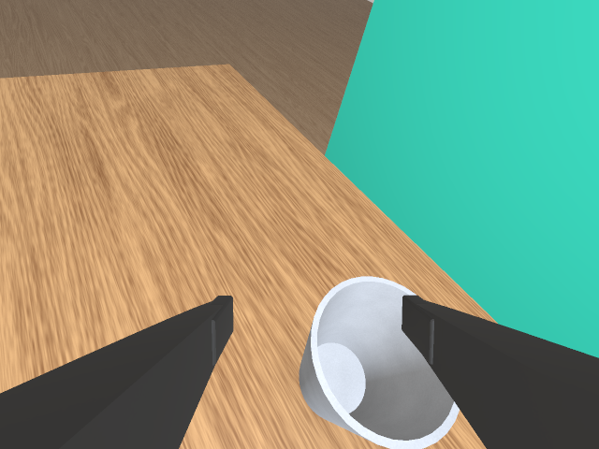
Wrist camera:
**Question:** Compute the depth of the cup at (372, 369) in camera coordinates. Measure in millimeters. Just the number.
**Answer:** 180

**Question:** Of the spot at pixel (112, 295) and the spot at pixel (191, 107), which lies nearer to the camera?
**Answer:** spot at pixel (112, 295)

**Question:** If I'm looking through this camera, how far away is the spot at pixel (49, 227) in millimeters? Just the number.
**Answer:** 216

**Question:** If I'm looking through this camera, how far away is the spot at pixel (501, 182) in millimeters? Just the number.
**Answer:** 499

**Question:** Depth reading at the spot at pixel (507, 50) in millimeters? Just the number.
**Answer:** 425

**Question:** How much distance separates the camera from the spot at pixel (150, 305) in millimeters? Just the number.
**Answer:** 194

